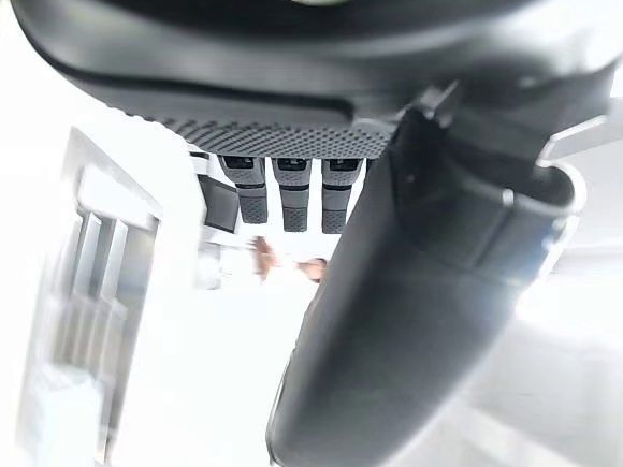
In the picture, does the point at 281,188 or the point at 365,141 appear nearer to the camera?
the point at 365,141

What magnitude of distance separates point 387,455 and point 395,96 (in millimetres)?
67

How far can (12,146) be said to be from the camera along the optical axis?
0.568 feet

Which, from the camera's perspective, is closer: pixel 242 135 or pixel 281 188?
pixel 242 135

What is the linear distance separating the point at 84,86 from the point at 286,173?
8.8 cm

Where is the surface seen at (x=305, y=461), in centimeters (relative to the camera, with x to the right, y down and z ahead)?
(-0.1, 4.9, 6.7)

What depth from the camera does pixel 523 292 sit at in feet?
0.158

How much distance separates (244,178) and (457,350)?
0.367ft

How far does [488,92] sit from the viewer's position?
0.148 ft

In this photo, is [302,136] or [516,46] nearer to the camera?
[516,46]

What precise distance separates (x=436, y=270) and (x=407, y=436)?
3.6 cm

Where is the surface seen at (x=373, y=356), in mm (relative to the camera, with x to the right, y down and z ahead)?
(10, 20, 52)

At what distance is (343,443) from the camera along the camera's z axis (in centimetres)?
6.3

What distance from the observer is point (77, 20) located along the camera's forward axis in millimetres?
42

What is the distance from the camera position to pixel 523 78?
1.73 inches

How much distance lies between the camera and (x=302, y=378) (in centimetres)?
6.0

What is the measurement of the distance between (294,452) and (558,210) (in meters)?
0.067

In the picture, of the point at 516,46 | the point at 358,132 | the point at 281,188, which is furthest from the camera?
the point at 281,188

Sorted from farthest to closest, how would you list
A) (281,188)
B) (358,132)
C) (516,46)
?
(281,188) → (358,132) → (516,46)

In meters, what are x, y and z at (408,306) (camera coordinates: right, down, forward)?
(0.015, 0.011, 0.048)

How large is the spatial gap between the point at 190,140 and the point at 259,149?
0.055 feet

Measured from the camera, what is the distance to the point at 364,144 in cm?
7.8

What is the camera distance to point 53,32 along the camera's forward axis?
0.044 metres
